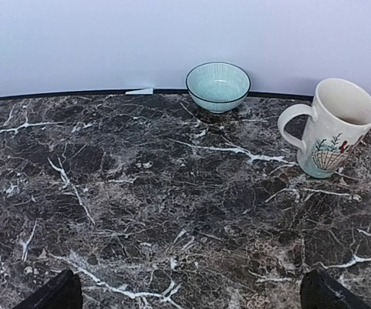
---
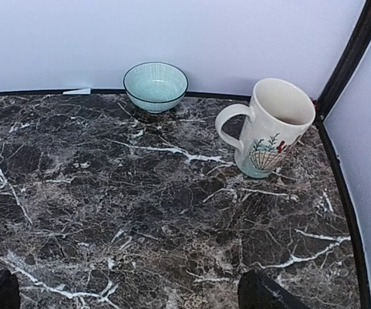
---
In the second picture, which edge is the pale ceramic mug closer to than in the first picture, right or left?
left

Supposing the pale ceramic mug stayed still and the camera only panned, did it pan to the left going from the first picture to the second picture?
no

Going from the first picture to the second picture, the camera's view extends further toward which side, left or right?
right

